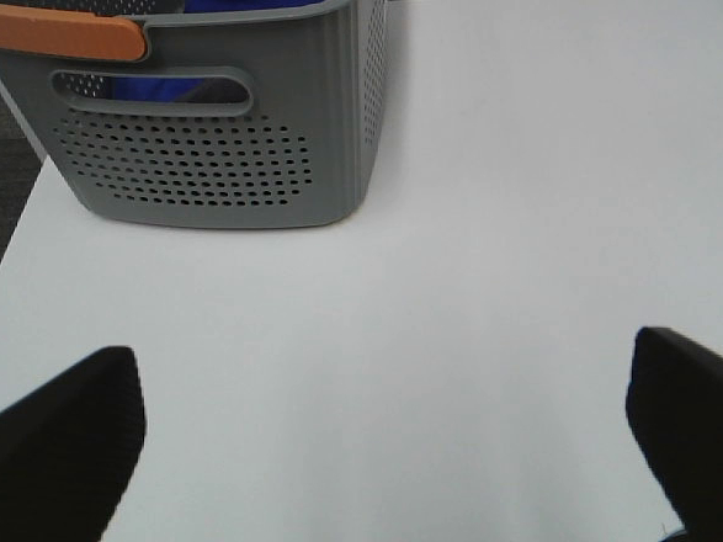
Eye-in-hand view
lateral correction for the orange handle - Left
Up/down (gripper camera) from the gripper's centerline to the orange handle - Up
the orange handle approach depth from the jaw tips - 246 mm
